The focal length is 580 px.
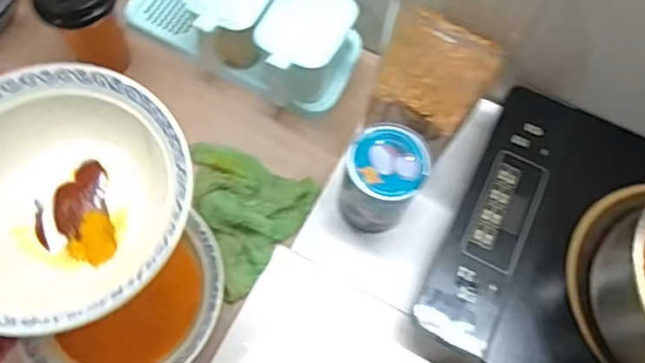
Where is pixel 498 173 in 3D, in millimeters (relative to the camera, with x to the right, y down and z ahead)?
(173, -9, 587)

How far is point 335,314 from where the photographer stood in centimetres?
60.7

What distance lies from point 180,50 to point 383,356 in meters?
0.42

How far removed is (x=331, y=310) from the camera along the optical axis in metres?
0.61

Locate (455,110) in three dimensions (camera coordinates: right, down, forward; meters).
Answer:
(0.122, -0.066, 0.538)

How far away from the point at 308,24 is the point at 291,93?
8.9cm

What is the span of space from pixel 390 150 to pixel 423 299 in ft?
0.46

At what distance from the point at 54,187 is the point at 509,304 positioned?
405mm

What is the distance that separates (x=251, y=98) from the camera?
2.300ft

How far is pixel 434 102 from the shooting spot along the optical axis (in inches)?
21.94

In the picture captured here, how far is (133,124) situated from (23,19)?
0.41 metres

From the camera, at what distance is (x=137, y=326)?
0.55 meters

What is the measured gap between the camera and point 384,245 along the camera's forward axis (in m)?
0.62

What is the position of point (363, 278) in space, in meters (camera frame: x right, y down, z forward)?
(0.042, 0.100, 0.617)

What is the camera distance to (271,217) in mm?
608

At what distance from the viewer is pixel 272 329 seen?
592 millimetres

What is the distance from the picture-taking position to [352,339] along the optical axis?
60.2 centimetres

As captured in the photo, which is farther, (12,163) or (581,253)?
(581,253)

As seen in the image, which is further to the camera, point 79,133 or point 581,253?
point 581,253

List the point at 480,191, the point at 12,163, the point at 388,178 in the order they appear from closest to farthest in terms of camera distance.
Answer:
the point at 12,163 → the point at 388,178 → the point at 480,191

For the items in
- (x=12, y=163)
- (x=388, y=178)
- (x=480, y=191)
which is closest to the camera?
(x=12, y=163)

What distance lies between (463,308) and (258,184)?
0.24 m
